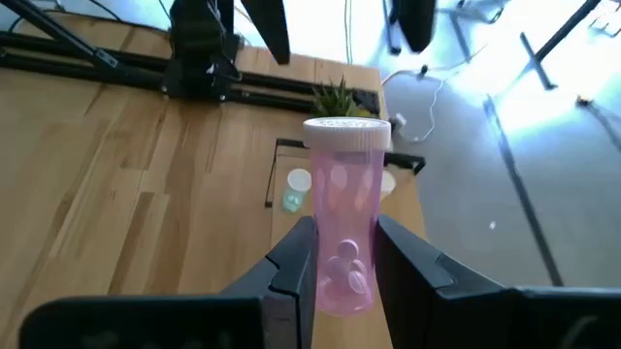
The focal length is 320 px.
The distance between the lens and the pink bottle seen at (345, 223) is 10 cm.
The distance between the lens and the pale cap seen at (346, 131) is 9 cm.
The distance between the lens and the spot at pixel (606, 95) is 266 cm.
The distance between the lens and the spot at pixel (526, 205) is 182 cm.
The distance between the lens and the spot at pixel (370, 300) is 10 cm.
